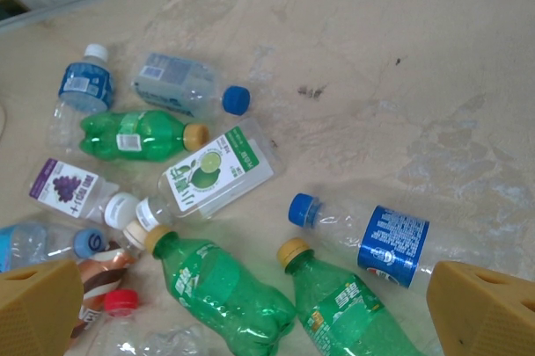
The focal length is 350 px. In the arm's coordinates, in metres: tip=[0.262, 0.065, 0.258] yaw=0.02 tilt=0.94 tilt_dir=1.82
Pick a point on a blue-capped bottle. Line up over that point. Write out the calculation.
Blue-capped bottle: pixel (385, 247)
Going straight down, the gripper lands at: (333, 301)
Gap right in the picture ≈ 0.043 m
Gap up in the picture ≈ 0.037 m
Picture right, in the arm's axes = (cos(yaw), sin(yaw)) = (cos(0.02), sin(0.02)) = (1.000, 0.020)
Picture up, in the arm's axes = (-sin(yaw), cos(yaw)) = (-0.020, 1.000)
Move = gap right × picture right + gap up × picture up = 0.043 × (1.000, 0.020) + 0.037 × (-0.020, 1.000) = (0.042, 0.038) m
Target = tip + move = (0.262, 0.065) + (0.042, 0.038) = (0.304, 0.103) m
Length of the move = √(0.042² + 0.038²) = 0.057 m
Already lined up (within 0.02 m)? 0.057 ≥ 0.02, so no
